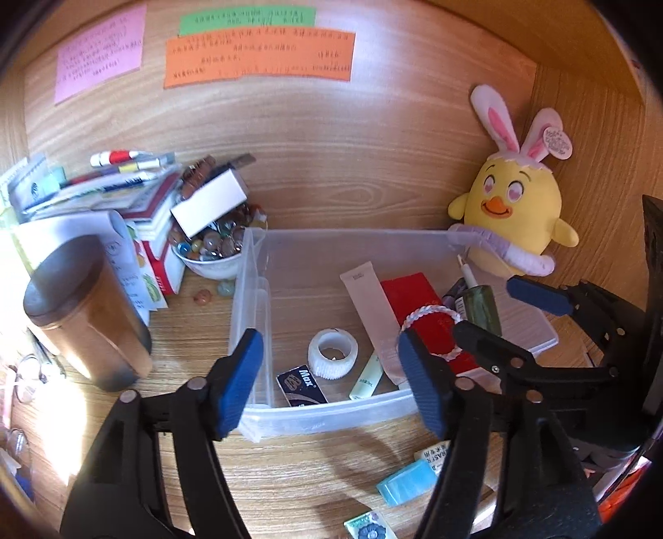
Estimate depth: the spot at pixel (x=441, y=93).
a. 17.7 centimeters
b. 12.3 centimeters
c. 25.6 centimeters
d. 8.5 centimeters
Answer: c.
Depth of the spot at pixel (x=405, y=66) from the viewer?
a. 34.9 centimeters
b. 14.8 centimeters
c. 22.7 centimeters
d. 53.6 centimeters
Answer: c.
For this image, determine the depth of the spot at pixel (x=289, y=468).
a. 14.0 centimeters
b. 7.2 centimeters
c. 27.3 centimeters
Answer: a.
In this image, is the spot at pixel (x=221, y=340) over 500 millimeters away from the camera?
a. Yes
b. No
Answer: b.
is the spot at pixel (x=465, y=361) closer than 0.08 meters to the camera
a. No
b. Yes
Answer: a.
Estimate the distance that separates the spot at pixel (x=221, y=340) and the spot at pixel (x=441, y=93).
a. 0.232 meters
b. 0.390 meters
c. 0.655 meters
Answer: b.
